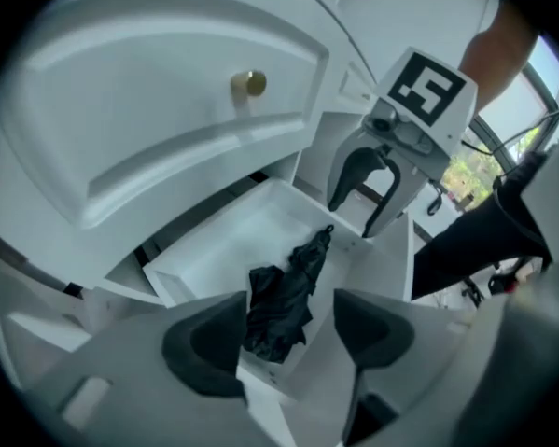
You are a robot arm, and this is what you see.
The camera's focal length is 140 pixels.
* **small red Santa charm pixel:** no small red Santa charm in this image
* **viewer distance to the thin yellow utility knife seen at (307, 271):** not visible
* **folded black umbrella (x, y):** (282, 293)
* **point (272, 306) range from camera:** 222 mm
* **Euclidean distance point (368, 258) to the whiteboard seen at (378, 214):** whiteboard not visible
